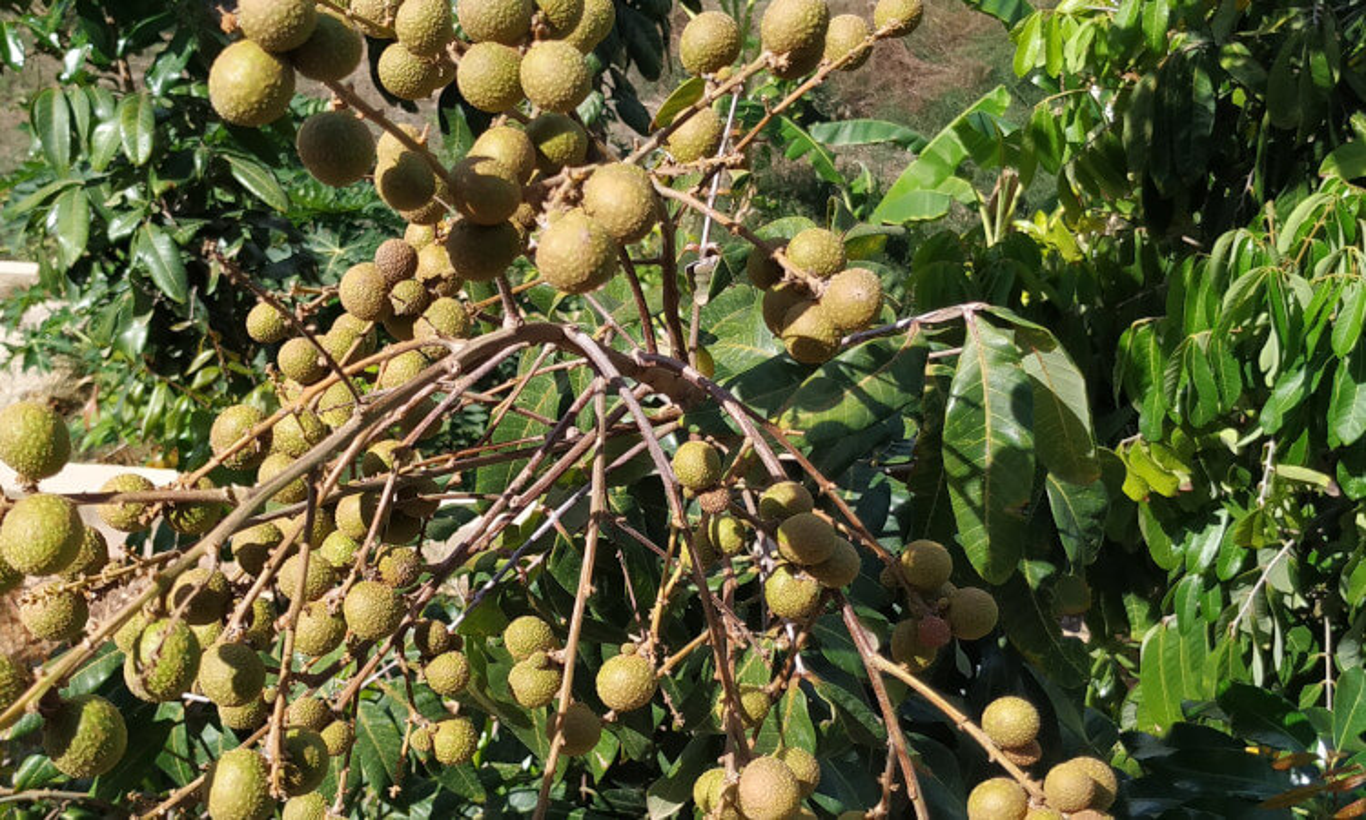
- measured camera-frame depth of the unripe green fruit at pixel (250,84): 47.3 centimeters
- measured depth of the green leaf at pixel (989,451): 58.5 centimeters
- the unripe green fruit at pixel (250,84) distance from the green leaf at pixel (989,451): 27.9 centimeters
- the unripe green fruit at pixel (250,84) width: 2.3 centimeters
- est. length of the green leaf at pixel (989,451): 9.2 centimeters
